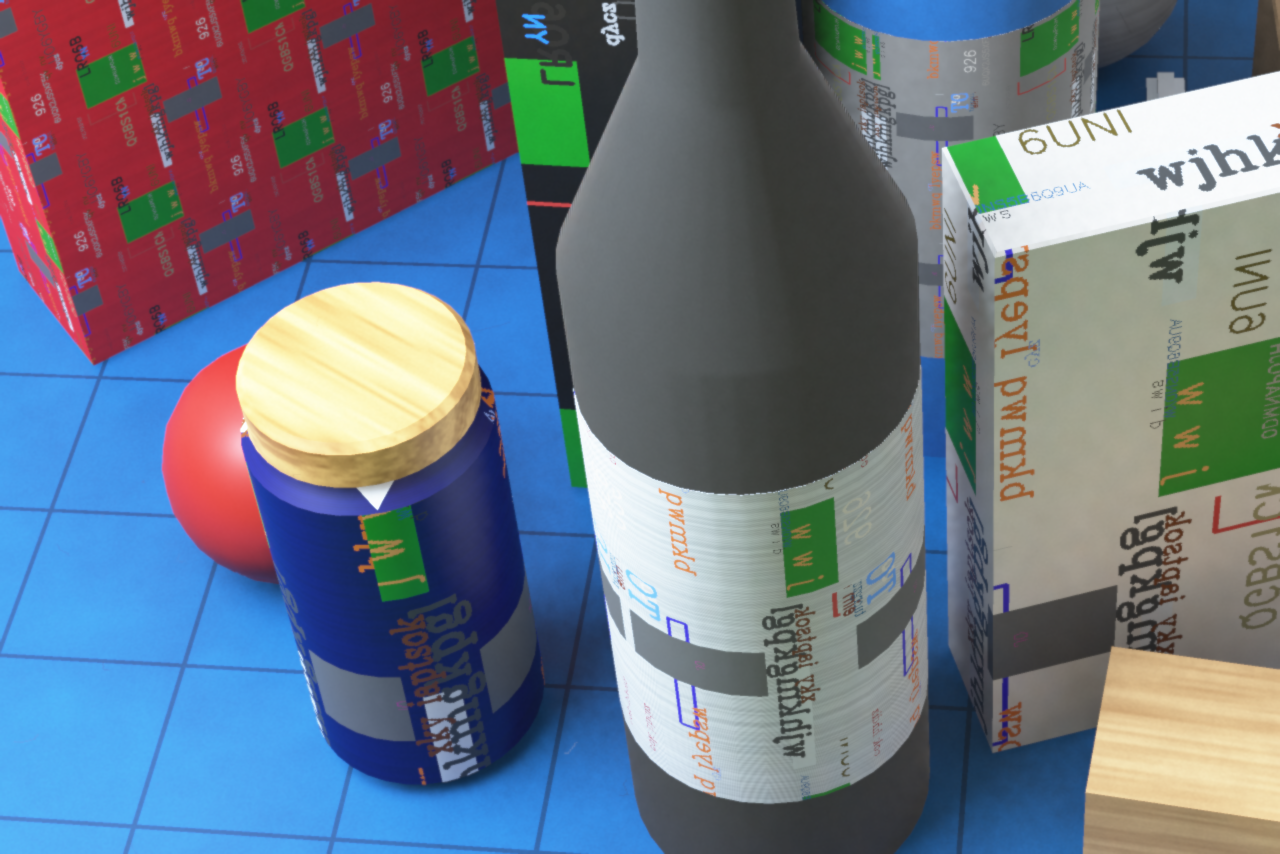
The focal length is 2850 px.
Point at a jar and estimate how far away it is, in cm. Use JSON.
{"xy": [392, 530], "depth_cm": 66.1}
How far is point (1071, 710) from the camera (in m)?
0.724
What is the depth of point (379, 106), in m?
0.860
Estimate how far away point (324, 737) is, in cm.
74.4
